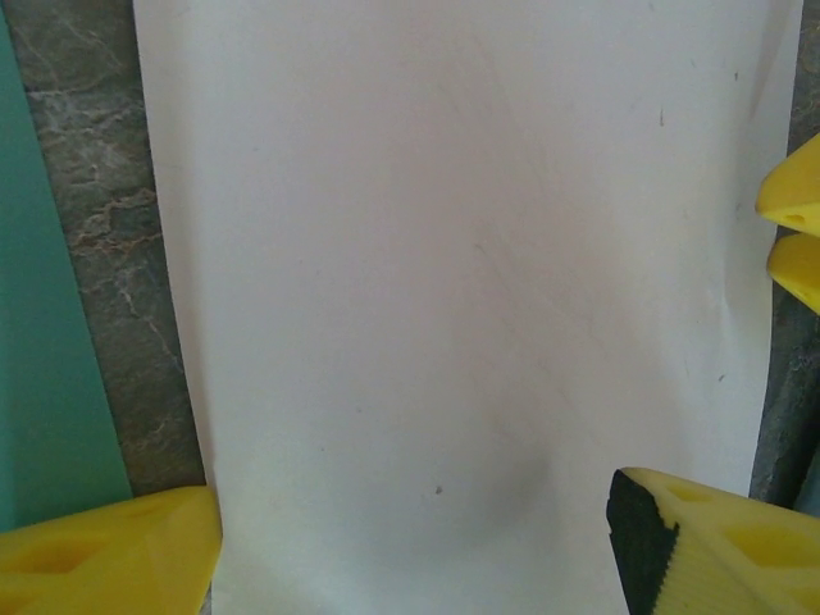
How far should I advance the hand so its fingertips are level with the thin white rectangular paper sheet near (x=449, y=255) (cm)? About 3.8cm.
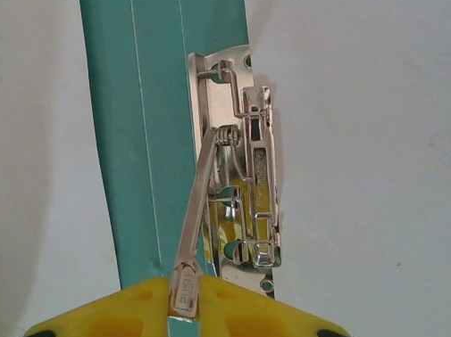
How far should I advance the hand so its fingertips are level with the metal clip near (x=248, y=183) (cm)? About 5.0cm.
